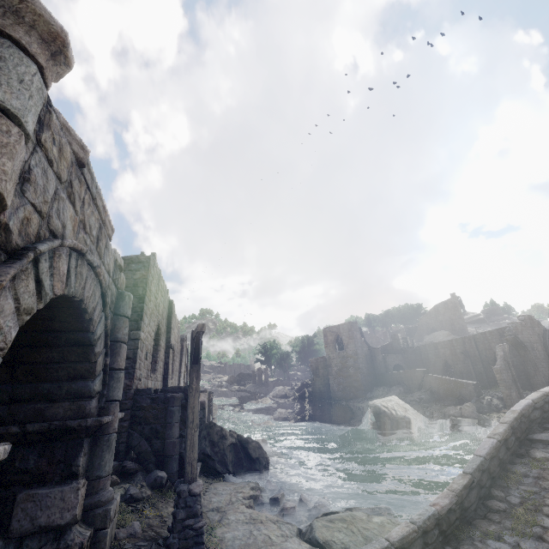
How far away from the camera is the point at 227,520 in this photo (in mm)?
8273

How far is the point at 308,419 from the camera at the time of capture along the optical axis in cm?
3759

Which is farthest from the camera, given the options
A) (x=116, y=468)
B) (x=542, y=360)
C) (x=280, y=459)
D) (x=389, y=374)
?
(x=389, y=374)

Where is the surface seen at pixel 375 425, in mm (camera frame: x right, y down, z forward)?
(10333, 15433, 28141)

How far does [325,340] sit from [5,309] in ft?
155

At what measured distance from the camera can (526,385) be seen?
31.6 metres

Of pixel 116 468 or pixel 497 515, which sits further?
pixel 116 468

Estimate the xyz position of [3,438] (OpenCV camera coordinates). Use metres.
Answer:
(-4.61, 2.80, 4.68)

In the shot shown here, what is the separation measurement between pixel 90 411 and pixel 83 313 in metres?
2.00

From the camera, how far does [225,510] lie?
9070 millimetres

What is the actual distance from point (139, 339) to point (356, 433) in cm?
2095

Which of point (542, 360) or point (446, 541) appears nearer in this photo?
point (446, 541)

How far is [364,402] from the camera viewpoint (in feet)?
123

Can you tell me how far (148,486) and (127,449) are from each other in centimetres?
184

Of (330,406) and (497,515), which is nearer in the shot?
(497,515)

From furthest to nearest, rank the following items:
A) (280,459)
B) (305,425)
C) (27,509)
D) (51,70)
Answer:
(305,425) → (280,459) → (27,509) → (51,70)

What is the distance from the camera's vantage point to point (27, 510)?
4461 millimetres

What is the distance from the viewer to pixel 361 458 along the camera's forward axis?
20.9m

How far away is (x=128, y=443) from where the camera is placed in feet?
31.2

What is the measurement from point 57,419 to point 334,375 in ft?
144

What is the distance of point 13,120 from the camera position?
2.00 metres

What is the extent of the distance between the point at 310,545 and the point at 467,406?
25325mm

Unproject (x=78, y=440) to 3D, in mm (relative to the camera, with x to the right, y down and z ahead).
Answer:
(-3598, 3047, 5039)
